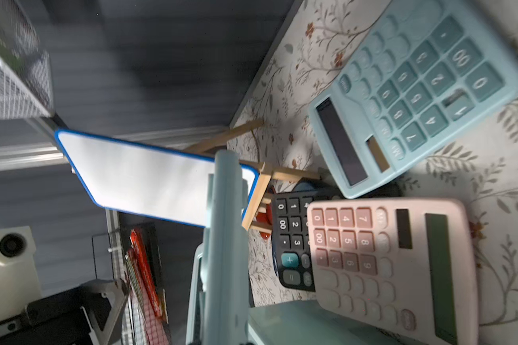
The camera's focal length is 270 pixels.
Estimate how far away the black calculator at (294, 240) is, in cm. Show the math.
Actual size: about 12.2 cm
Opposite edges: (281, 283), (310, 190)
Size in the image = sqrt((310 - 281)^2 + (283 - 190)^2) = 97 px
Depth = focal length * actual size / size in the image = 270 * 12.2 / 97 = 34.0 cm
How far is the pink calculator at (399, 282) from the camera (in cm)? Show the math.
Actual size: about 15.2 cm
Opposite edges: (315, 285), (476, 280)
Size in the image = sqrt((476 - 315)^2 + (285 - 280)^2) = 161 px
Depth = focal length * actual size / size in the image = 270 * 15.2 / 161 = 25.5 cm
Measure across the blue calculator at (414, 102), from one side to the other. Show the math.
Actual size: about 11.4 cm
Opposite edges: (368, 33), (443, 145)
Size in the image = sqrt((443 - 368)^2 + (145 - 33)^2) = 135 px
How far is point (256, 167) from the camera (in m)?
0.370
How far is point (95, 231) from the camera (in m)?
0.750
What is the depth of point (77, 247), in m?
0.736
